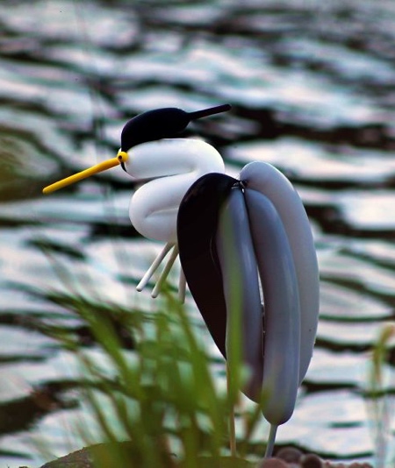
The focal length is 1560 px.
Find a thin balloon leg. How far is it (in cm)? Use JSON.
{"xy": [231, 421], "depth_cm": 200.8}
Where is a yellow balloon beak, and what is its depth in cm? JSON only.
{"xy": [88, 173], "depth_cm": 213.4}
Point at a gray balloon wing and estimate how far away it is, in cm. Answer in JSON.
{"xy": [276, 308], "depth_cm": 205.3}
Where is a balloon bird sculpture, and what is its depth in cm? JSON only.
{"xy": [227, 249], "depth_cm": 203.2}
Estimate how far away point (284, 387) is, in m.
2.06
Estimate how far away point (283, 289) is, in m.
2.05
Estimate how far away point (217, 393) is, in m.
1.78
